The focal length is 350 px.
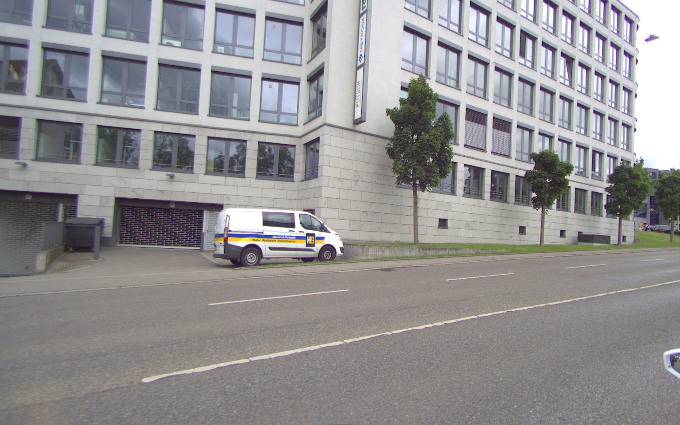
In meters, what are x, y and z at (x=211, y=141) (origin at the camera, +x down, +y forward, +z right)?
(-4.36, 21.51, -8.05)

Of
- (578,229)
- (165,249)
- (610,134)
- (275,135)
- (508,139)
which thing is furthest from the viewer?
(610,134)

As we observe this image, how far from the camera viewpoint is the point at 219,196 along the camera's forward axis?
19029mm

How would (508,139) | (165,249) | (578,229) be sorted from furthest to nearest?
1. (578,229)
2. (508,139)
3. (165,249)

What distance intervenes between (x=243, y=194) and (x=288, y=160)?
11.5 ft

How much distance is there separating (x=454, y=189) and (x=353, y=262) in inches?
485

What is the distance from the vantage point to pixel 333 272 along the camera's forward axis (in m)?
10.3

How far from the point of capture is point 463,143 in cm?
2247

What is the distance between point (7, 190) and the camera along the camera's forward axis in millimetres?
17433

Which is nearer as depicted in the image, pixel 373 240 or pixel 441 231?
pixel 373 240

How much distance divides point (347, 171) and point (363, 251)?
536cm

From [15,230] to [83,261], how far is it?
11.4 meters

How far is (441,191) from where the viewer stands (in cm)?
2155

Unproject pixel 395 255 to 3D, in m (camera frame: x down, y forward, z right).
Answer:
(1.61, 14.53, 2.19)

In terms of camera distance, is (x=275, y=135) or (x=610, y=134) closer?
(x=275, y=135)

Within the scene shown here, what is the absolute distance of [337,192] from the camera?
698 inches

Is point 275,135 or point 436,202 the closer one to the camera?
point 275,135

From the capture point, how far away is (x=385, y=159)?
63.2 ft

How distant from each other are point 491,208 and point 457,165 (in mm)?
4292

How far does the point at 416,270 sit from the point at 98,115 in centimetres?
1766

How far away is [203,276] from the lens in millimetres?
9507

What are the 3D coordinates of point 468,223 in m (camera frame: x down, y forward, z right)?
(0.53, 22.67, 8.14)

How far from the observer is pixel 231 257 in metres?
13.2
